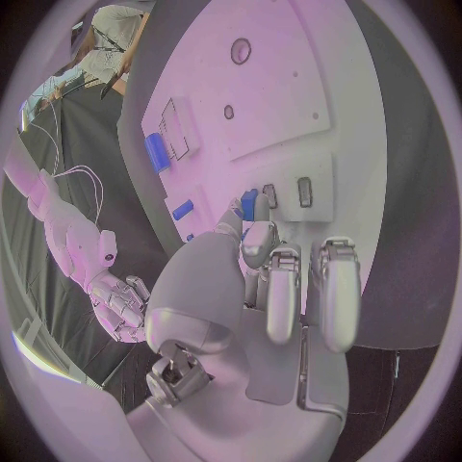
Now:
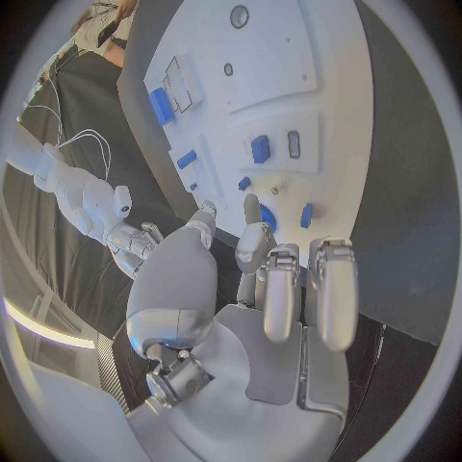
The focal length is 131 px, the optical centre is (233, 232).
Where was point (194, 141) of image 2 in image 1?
[192, 190]
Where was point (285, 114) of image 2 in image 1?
[294, 158]
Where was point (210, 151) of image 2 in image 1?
[208, 202]
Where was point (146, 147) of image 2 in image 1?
[143, 193]
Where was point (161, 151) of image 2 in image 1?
[157, 199]
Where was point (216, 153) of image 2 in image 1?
[215, 204]
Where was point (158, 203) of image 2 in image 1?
[154, 250]
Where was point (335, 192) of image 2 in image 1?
[350, 237]
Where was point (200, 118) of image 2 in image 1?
[198, 167]
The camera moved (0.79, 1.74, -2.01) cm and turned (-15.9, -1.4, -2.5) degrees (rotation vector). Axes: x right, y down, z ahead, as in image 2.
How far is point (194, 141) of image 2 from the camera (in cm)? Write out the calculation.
In image 1: (192, 190)
Lens distortion: too large to triangulate
Depth by eye ≈ 20.7 cm
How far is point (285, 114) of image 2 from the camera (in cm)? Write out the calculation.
In image 1: (294, 158)
Lens distortion: too large to triangulate
Depth by eye ≈ 10.2 cm
